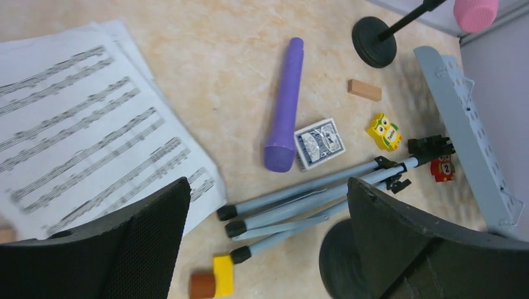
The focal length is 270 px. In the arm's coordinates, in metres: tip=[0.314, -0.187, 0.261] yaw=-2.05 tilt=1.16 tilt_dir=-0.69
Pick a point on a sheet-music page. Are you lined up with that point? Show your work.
Sheet-music page: at (98, 146)
Spot straight below the gripper: (192, 203)
Gap right in the picture ≈ -0.120 m
Gap up in the picture ≈ 0.067 m
Picture right, in the arm's axes = (cos(yaw), sin(yaw)) = (cos(-2.05), sin(-2.05)) = (-0.461, -0.887)
Picture up, in the arm's axes = (-sin(yaw), cos(yaw)) = (0.887, -0.461)
Move = gap right · picture right + gap up · picture up = -0.120 · (-0.461, -0.887) + 0.067 · (0.887, -0.461) = (0.115, 0.076) m
Target = tip + move = (0.314, -0.187) + (0.115, 0.076) = (0.429, -0.111) m
Distance to move = √(0.115² + 0.076²) = 0.138 m
Lined up (within 0.02 m)? 0.138 ≥ 0.02, so no
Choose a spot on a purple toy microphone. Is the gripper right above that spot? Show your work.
Purple toy microphone: at (280, 147)
Spot straight below the gripper: (192, 203)
Gap right in the picture ≈ 0.109 m
Gap up in the picture ≈ 0.078 m
Picture right, in the arm's axes = (cos(yaw), sin(yaw)) = (cos(-2.05), sin(-2.05)) = (-0.461, -0.887)
Picture up, in the arm's axes = (-sin(yaw), cos(yaw)) = (0.887, -0.461)
Move = gap right · picture right + gap up · picture up = 0.109 · (-0.461, -0.887) + 0.078 · (0.887, -0.461) = (0.019, -0.133) m
Target = tip + move = (0.314, -0.187) + (0.019, -0.133) = (0.333, -0.320) m
Distance to move = √(0.019² + (-0.133)²) = 0.134 m
Lined up (within 0.02 m)? 0.134 ≥ 0.02, so no
